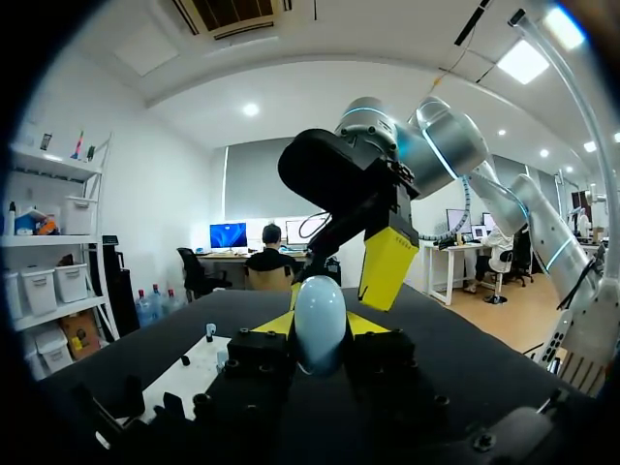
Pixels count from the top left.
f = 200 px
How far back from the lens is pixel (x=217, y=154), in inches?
Pixel (x=217, y=154) sits 117 inches from the camera.

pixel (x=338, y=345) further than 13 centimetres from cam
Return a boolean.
False

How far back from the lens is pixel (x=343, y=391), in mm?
Pixel (x=343, y=391) is at a depth of 182 millimetres.

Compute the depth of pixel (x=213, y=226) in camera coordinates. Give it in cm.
The camera sees pixel (x=213, y=226) at a depth of 273 centimetres.

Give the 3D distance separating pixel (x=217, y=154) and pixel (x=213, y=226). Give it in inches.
Going straight from pixel (x=217, y=154) to pixel (x=213, y=226) covers 51 inches.

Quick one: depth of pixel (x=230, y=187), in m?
The z-distance from the camera to pixel (x=230, y=187) is 2.96 metres.

